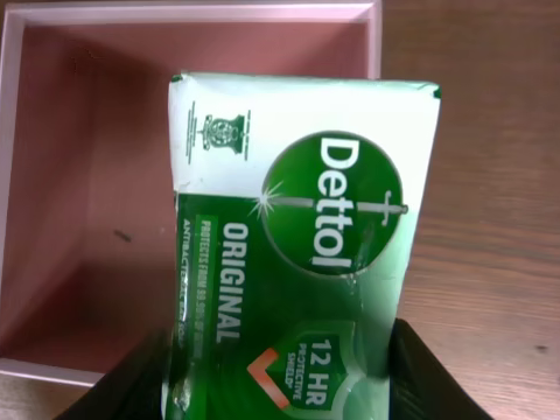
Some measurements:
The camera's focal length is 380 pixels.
> Is it the point at (216, 236) or the point at (404, 21) that's farther from the camera?
The point at (404, 21)
> Estimate the distance from the camera to the point at (359, 326). In centimeters, please.
7.6cm
> I need to know if the point at (71, 299) is closer than 20cm to the camera. Yes or no?
No
> Please compare the point at (445, 217) and the point at (226, 117) and say which is nearer to the camera.
The point at (226, 117)
